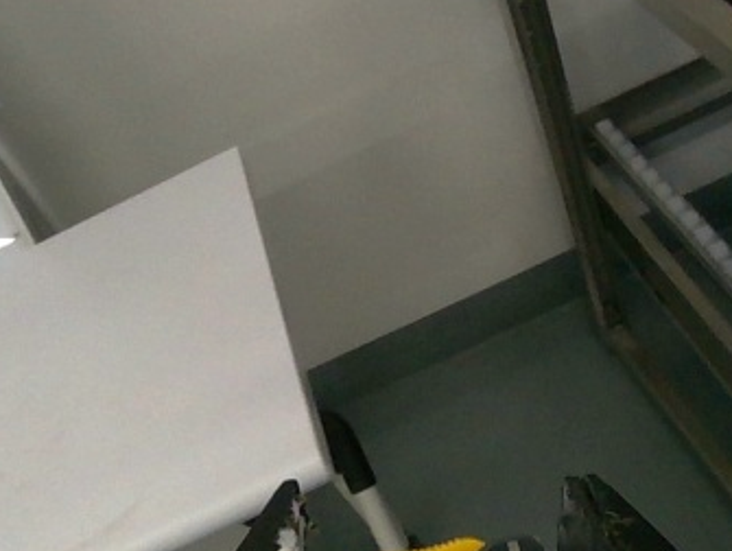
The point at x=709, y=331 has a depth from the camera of 108.0 centimetres.
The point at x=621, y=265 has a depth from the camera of 147.3 centimetres.
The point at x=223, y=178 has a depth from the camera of 90.0 centimetres.
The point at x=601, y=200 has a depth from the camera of 129.8 centimetres.
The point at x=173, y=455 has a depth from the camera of 61.5 centimetres.
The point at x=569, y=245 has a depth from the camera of 154.5 centimetres.
